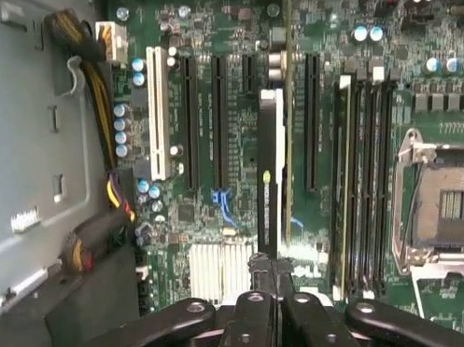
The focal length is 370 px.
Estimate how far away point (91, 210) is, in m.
0.239
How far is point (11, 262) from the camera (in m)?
0.165
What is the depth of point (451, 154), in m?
0.243
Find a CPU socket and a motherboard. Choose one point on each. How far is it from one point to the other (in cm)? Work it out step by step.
CPU socket: at (452, 186), depth ≈ 24.5 cm
Motherboard: at (419, 97), depth ≈ 23.5 cm
Difference in the image plane ≈ 6.4 cm
Depth difference = 24.5 − 23.5 = 1.0 cm
Distance = √(difference in the image plane² + depth difference²) = √(6.4² + 1.0²) = 6.5 cm
